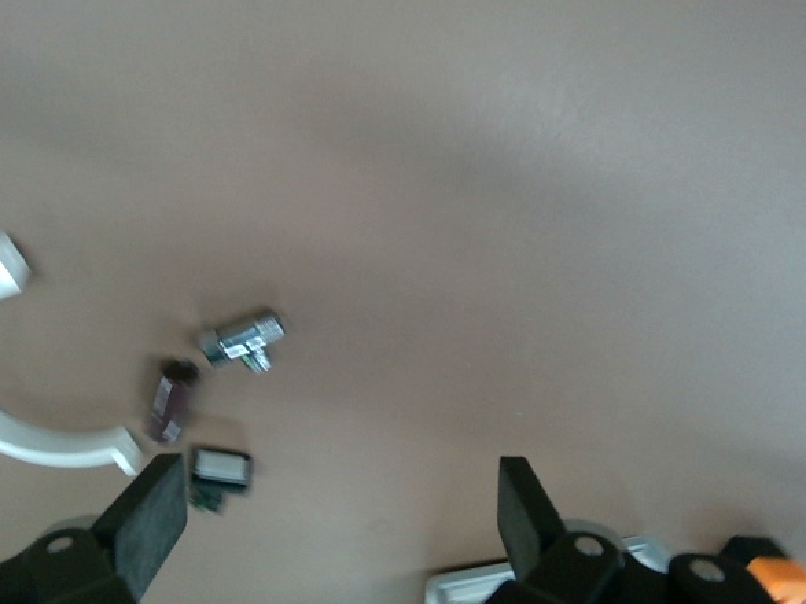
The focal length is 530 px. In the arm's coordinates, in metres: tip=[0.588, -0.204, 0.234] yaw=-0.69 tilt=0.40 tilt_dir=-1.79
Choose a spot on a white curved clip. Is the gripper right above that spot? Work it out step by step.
White curved clip: at (0, 279)
Spot straight below the gripper: (293, 232)
Error right in the picture ≈ -0.185 m
Error up in the picture ≈ -0.008 m
Picture right, in the arm's axes = (cos(yaw), sin(yaw)) = (cos(-0.69), sin(-0.69)) = (0.771, -0.637)
Picture up, in the arm's axes = (-sin(yaw), cos(yaw)) = (0.637, 0.771)
Move = error right × picture right + error up × picture up = -0.185 × (0.771, -0.637) + (-0.008) × (0.637, 0.771) = (-0.148, 0.112) m
Target = tip + move = (0.588, -0.204) + (-0.148, 0.112) = (0.440, -0.092) m
Length of the move = √((-0.148)² + 0.112²) = 0.186 m
Lined up (within 0.02 m)? 0.186 ≥ 0.02, so no
